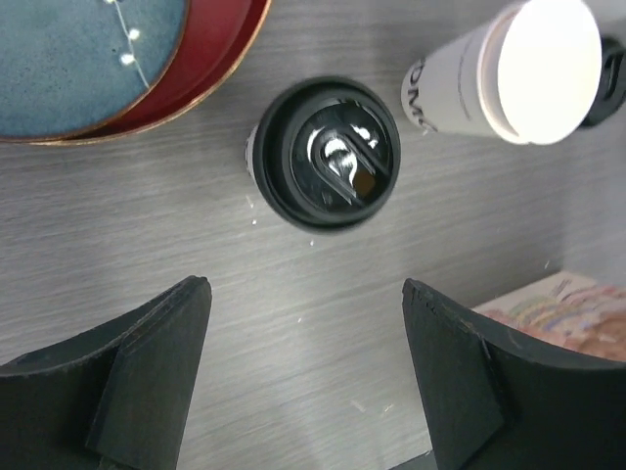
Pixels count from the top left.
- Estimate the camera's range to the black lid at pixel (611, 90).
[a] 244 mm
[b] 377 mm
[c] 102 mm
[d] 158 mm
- [b]
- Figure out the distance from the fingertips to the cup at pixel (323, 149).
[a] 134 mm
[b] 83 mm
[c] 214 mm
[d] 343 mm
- [b]
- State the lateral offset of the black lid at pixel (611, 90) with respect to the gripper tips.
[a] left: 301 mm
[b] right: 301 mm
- [b]
